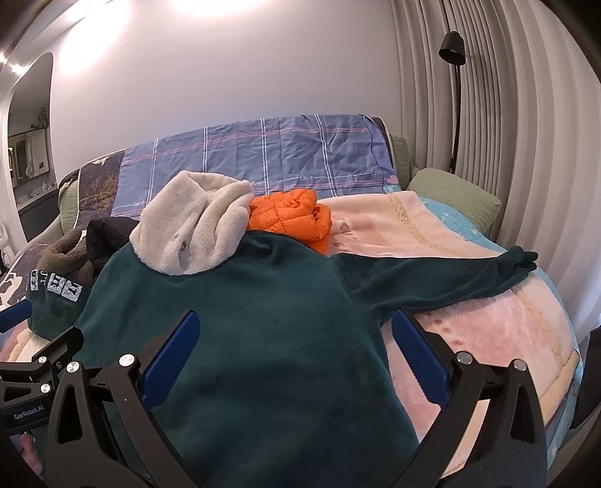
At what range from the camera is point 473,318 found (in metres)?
0.246

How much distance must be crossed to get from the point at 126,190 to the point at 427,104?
185.2cm

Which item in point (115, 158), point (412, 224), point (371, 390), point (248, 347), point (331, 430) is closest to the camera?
point (331, 430)

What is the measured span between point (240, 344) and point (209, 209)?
25.9cm

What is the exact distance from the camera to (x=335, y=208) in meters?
0.753

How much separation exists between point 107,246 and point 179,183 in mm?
260

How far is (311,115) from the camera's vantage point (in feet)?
3.684

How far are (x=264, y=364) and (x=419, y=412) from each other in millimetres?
179

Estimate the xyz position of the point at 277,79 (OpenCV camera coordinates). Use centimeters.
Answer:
(-12.2, -100.1, 111.4)

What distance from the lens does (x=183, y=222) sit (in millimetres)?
377

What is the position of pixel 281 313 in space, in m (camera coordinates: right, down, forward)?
(-0.020, 0.083, 0.268)

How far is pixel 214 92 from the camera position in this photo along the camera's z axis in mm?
1076

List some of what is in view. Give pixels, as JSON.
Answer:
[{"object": "pink blanket", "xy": [499, 330]}]

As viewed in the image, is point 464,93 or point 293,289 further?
point 464,93

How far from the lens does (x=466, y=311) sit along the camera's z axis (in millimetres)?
261

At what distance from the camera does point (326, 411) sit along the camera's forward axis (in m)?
0.166

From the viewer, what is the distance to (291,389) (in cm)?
18.6

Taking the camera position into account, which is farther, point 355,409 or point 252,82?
point 252,82
